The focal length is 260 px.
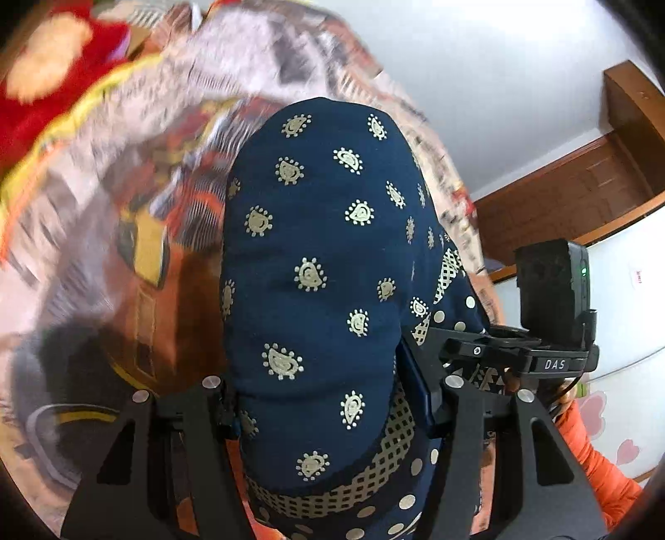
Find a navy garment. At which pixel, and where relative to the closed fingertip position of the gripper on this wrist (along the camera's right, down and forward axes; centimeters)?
(316, 266), offset (-0.5, -3.5, -4.9)

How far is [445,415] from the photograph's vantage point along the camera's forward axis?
6.4 centimetres

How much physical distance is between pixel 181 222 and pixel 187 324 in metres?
0.074

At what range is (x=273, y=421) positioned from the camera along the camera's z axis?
0.228ft

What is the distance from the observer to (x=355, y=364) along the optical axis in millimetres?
79

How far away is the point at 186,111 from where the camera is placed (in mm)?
191

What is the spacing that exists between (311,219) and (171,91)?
0.256 meters

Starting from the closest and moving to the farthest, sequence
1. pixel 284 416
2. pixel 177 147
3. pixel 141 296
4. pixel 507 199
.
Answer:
1. pixel 284 416
2. pixel 141 296
3. pixel 177 147
4. pixel 507 199

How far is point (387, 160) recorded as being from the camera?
96mm

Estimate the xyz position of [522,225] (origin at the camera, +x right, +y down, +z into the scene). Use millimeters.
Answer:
(1602, -355, 1704)

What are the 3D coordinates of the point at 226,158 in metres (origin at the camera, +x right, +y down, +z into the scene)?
(-0.103, -0.106, 0.216)

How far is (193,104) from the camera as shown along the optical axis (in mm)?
198

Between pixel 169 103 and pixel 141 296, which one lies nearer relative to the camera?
pixel 141 296

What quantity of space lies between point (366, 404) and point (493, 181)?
264.2 cm

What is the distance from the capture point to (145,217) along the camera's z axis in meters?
0.130

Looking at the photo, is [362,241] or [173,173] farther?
[173,173]

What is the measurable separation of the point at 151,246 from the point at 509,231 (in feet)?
7.716

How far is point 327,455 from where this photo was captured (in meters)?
0.070
